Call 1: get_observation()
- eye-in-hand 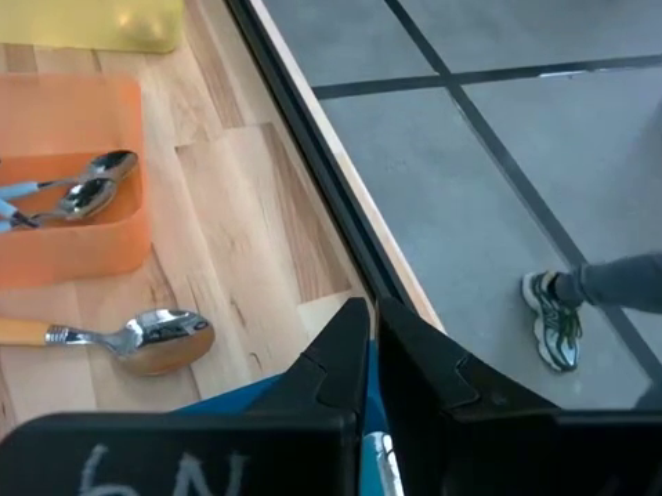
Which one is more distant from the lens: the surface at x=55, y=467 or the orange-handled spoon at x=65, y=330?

The orange-handled spoon at x=65, y=330.

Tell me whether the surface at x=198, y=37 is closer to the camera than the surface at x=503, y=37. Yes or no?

Yes.

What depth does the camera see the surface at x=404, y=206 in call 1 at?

146.0 cm.

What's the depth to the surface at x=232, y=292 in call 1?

30.9 cm.

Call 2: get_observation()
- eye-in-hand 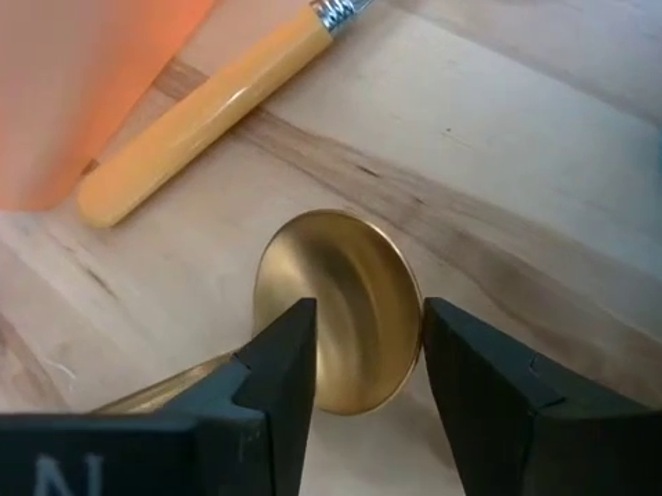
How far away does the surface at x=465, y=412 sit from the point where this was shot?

8.1 cm.

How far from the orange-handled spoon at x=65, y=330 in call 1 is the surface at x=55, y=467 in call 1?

27.0 cm.

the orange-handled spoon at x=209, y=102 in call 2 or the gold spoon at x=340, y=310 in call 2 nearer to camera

The gold spoon.

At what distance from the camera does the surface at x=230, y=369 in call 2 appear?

7.0 cm.

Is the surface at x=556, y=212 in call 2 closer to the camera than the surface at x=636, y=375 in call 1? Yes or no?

Yes.

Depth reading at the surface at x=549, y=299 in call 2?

10.7 cm.

